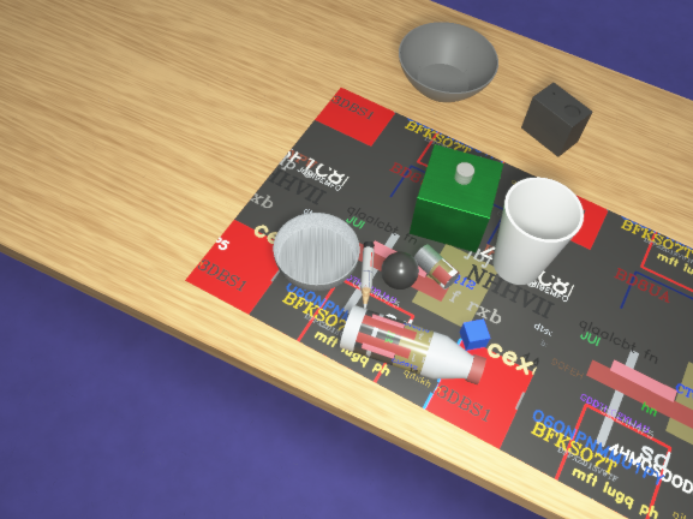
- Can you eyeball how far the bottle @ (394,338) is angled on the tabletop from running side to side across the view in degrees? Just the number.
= 19
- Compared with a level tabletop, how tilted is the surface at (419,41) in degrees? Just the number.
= 60
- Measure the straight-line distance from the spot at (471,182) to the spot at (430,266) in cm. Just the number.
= 10.7
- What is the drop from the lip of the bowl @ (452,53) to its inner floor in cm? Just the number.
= 4.5
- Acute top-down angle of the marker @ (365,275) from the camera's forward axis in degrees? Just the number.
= 1
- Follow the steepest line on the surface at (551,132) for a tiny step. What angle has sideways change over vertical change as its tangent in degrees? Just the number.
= 0
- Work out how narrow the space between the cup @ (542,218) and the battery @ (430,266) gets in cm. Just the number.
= 4.7
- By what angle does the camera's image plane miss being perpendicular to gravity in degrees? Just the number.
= 32
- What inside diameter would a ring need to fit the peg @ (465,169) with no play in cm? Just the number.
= 2.0
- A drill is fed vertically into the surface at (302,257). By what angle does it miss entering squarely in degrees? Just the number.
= 0
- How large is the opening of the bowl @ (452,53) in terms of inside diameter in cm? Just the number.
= 13.0
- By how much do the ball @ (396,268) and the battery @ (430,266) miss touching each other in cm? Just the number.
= 0.7
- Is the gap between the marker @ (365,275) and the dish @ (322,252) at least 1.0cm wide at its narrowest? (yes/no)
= no
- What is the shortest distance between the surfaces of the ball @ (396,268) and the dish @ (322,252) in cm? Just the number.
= 2.8
